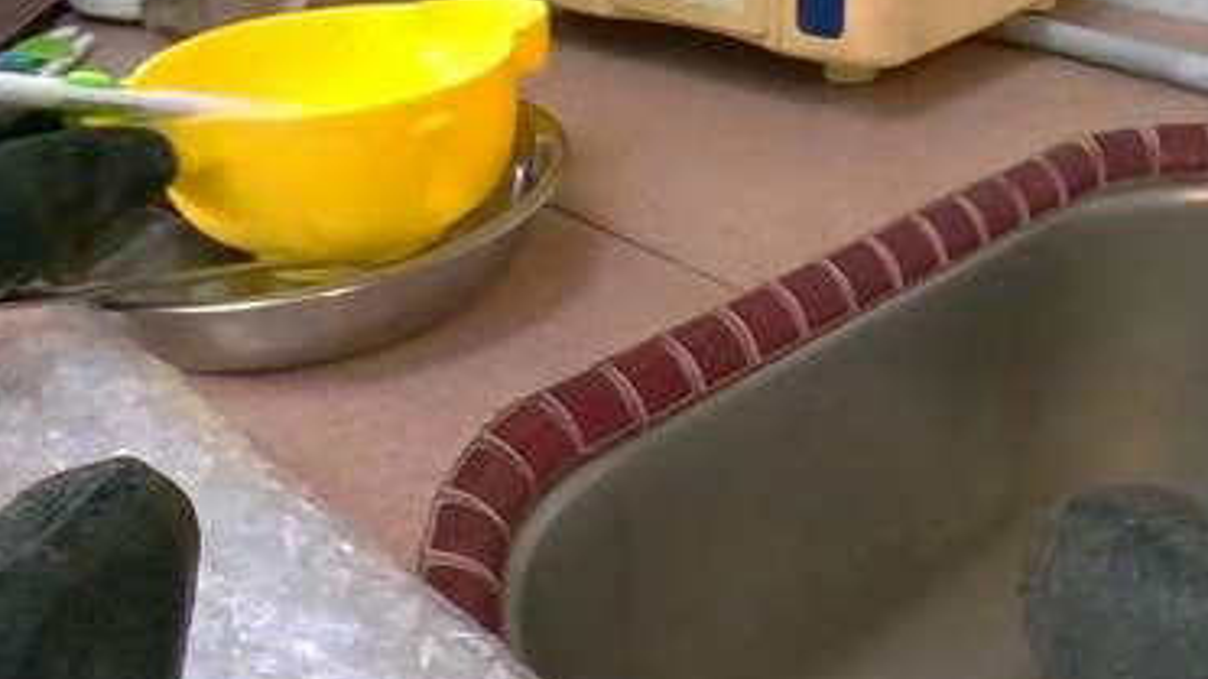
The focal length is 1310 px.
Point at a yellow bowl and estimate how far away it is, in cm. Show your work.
Location: (397, 134)
Endpoints: (176, 151), (513, 120)
Size in pixels = sqrt((513 - 176)^2 + (151 - 120)^2) = 338 px
Actual size: about 8.7 cm
Distance = focal length * actual size / size in pixels = 1310 * 8.7 / 338 = 33.7 cm
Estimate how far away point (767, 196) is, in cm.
39.2
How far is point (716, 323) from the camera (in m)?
0.334
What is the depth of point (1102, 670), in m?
0.090
